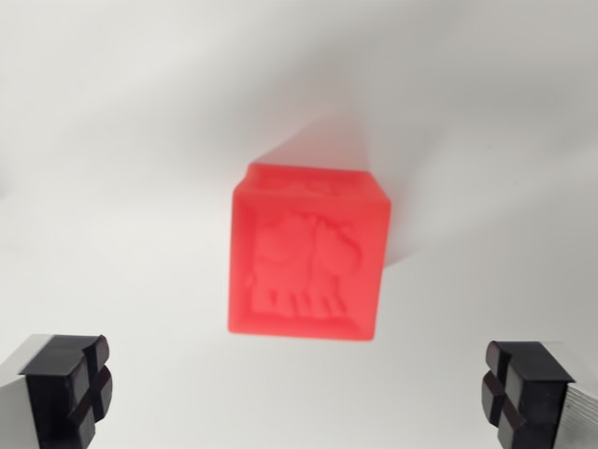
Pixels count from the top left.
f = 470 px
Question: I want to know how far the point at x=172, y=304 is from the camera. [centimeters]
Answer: 22.6

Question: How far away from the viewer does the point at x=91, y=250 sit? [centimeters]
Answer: 21.8

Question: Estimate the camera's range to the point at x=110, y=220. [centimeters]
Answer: 21.4

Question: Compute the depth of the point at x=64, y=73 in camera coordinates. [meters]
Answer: 0.195

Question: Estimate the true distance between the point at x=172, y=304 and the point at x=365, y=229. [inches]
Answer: 4.4

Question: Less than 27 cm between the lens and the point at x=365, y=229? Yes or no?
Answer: Yes.

